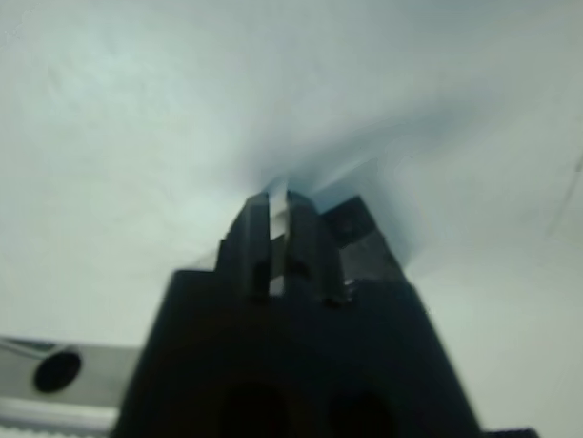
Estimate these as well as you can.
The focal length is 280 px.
How far off is the surface at x=517, y=276 from the surface at x=288, y=52?
A: 0.159 m B: 0.106 m C: 0.070 m
A
From the camera's point of view, which is nearer: the surface at x=524, y=346 or the surface at x=195, y=187?
A: the surface at x=195, y=187 B: the surface at x=524, y=346
A
Where along the depth axis is the surface at x=42, y=308, counting from the camera?
A: 0.216 m B: 0.336 m C: 0.139 m
C
I need to know which of the surface at x=407, y=134 and the surface at x=517, y=276 is farther from the camera.
A: the surface at x=517, y=276 B: the surface at x=407, y=134
A
depth of the surface at x=16, y=172
A: 0.202 m B: 0.024 m C: 0.049 m D: 0.100 m
D
I'd like to know the distance between the surface at x=42, y=308 and the surface at x=407, y=134.
A: 0.933 m B: 0.424 m C: 0.088 m D: 0.193 m
D
